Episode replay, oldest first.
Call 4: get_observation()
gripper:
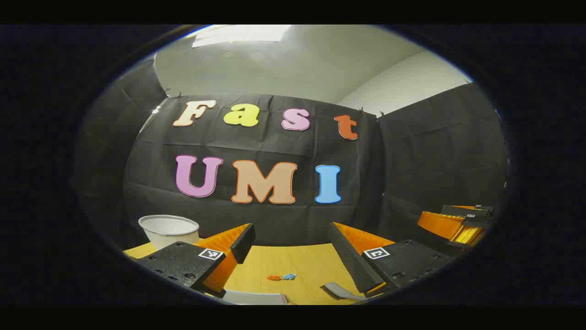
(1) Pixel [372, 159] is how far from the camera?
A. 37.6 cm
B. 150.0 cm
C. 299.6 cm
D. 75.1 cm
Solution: D
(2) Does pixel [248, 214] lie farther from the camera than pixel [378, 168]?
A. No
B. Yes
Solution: A
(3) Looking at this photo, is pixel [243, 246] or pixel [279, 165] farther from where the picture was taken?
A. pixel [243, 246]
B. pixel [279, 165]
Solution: B
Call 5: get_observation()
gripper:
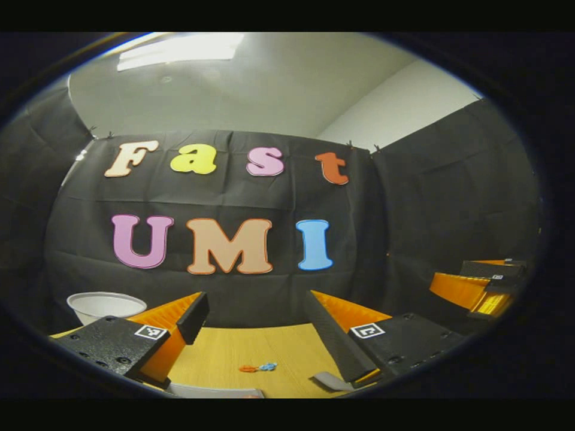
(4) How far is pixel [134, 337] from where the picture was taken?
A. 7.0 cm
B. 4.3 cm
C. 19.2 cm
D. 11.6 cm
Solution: B
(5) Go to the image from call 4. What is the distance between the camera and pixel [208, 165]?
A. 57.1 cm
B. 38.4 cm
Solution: A
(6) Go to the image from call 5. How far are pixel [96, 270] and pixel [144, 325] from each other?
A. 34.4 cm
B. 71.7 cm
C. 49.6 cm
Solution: B
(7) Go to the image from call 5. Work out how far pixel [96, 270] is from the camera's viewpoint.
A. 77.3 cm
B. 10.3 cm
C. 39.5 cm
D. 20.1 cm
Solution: C
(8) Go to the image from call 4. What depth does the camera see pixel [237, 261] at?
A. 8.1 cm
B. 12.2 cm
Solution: A
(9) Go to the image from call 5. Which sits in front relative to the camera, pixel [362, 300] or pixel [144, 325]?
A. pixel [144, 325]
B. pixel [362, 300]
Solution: A
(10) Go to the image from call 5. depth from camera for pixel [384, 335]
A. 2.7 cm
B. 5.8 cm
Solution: B
